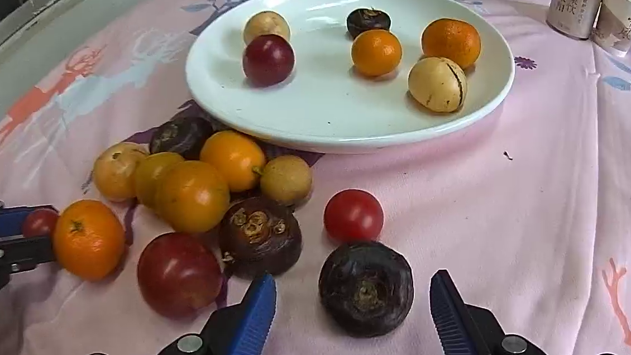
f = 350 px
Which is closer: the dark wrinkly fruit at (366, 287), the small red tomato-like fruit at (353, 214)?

the dark wrinkly fruit

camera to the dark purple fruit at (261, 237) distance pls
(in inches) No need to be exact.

~6 in

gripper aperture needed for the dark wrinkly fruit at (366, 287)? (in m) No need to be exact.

~0.04 m

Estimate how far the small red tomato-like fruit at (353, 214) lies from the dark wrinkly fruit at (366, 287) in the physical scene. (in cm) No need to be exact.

~4 cm

